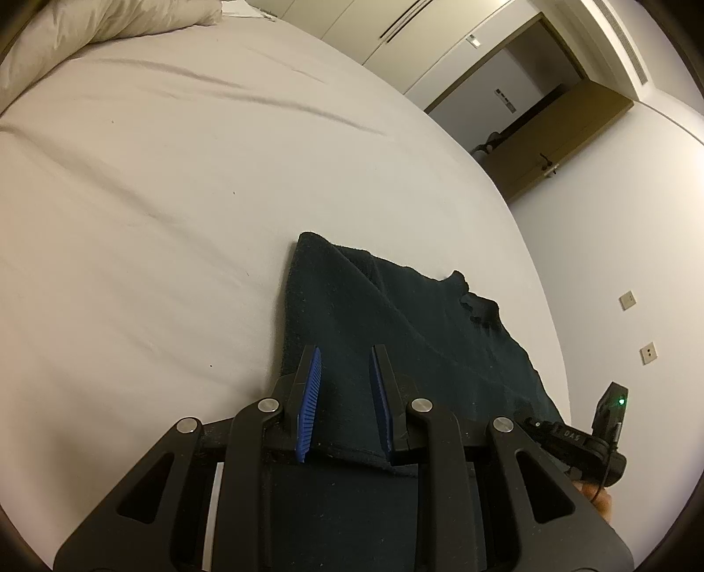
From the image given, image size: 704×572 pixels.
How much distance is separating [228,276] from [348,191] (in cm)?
18.5

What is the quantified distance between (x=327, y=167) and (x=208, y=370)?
0.837 feet

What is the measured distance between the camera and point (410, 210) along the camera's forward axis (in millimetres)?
369

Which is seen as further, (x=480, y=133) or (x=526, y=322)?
(x=480, y=133)

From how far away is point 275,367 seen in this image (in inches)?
6.12

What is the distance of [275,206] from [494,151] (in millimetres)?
3289

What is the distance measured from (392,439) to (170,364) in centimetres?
11.9

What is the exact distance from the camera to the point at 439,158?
0.659 m

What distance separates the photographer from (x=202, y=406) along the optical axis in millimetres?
118

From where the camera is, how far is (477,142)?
297.2cm

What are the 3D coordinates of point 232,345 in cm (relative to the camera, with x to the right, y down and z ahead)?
(-6.7, 3.4, 14.6)

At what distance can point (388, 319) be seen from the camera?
202 millimetres

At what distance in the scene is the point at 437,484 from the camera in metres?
0.047

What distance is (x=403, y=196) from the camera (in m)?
0.381

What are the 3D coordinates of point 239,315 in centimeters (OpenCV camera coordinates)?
(-6.7, 1.8, 15.8)

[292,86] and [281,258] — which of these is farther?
[292,86]

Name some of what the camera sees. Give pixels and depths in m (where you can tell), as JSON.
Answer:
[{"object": "dark green knitted sweater", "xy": [395, 317]}, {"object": "white bed sheet", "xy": [153, 197], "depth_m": 0.151}, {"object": "brown door", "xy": [559, 145], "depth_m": 1.664}]

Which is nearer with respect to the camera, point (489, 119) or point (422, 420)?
point (422, 420)
